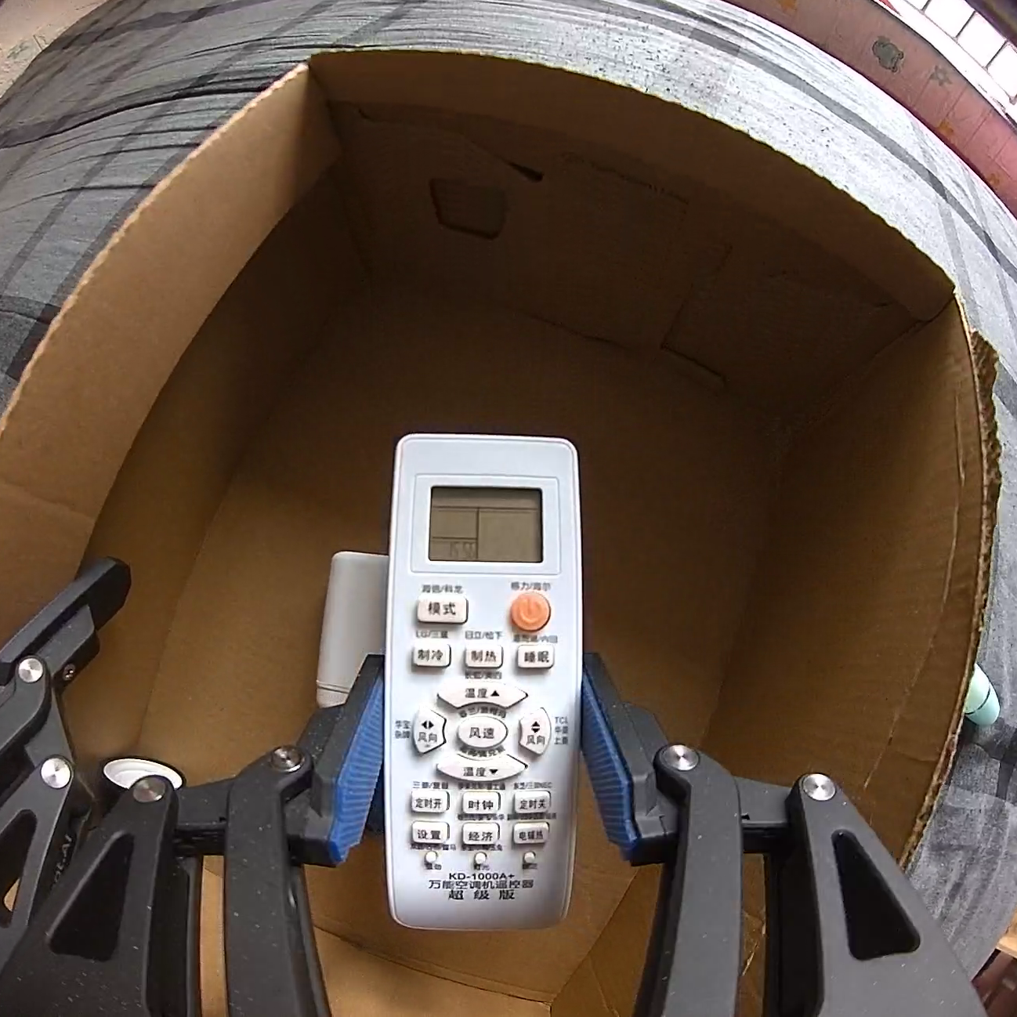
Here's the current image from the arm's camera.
i need the depth for the box
Use mm. No need to be exact. Approximately 168 millimeters.
The white remote control width? Use mm. No need to be exact. 45 millimeters or so.
distance the white remote control located at (482, 650) and the box located at (403, 240)
Use mm. No need to be exact. About 163 millimeters, straight-line.
Checking: how far is the white remote control from my camera right now? Use mm. No need to be exact. It's about 108 millimeters away.
